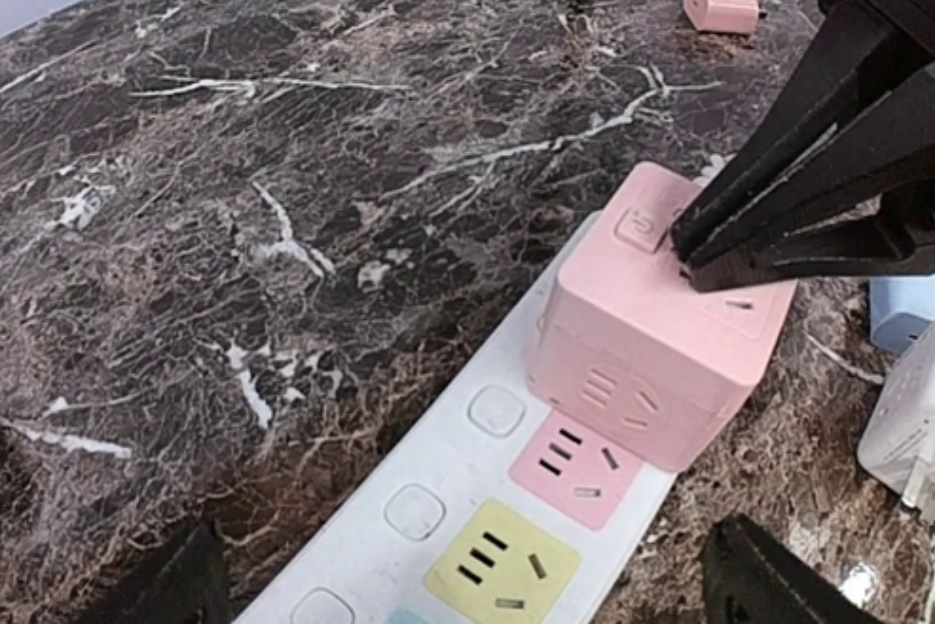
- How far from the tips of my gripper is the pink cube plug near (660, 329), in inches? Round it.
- From the end effector fingertips to the pink cube plug near (660, 329) it is 3 inches.
